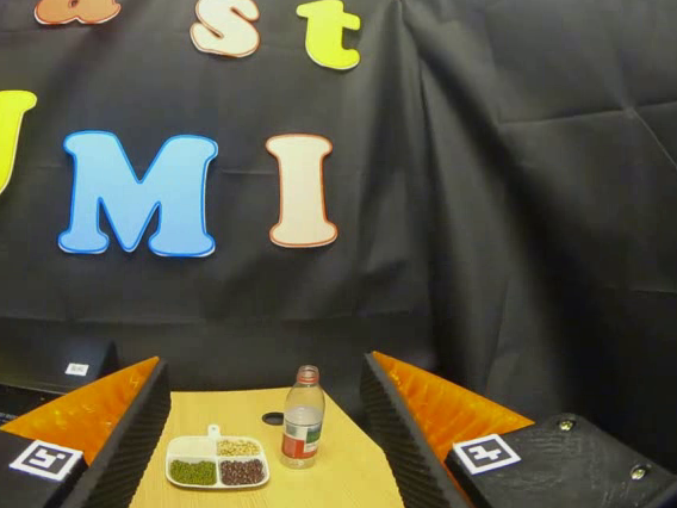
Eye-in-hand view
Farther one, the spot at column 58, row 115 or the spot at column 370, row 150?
spot at column 370, row 150

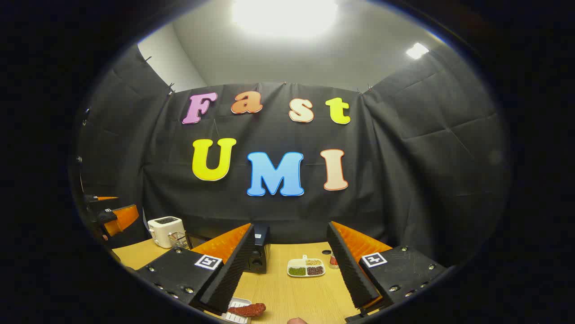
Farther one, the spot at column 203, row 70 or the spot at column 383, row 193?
spot at column 203, row 70

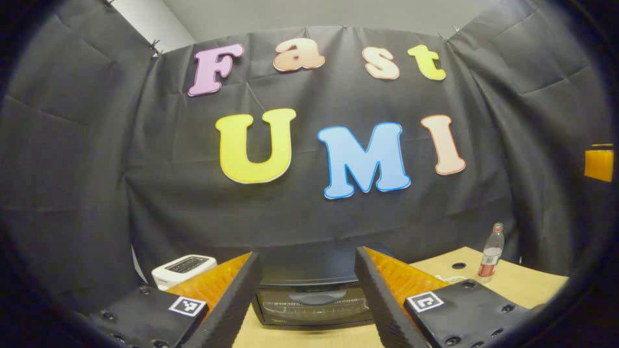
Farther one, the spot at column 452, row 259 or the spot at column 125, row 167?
spot at column 125, row 167

